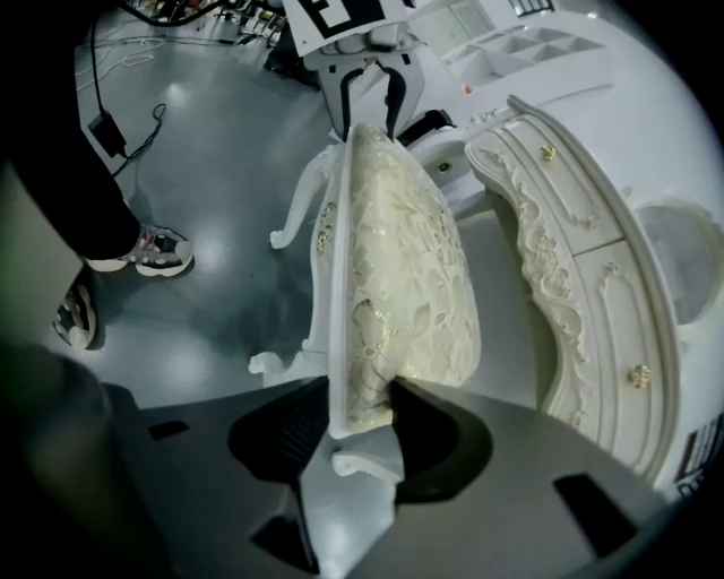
1. What distance is the stool at x=402, y=261 from the camera at, in cm? Just the number.
11.3
2. The surface at x=319, y=139 — depth, in cm? Just the number.
73.5
3. Please report how much more distance separates the camera from the surface at x=284, y=265 than from the surface at x=353, y=344. I need it in cm. Just the number.
39.7
4. Is the surface at x=362, y=243 at less than 5.4 cm from the camera? Write 1 for yes and 0 for no.
0
5. 70 cm — is the surface at x=272, y=197 closer than that to the camera? Write 1 for yes and 0 for no.
1
6. Please compare the surface at x=307, y=144 and the surface at x=414, y=307 and say which is nearer to the camera.
surface at x=414, y=307
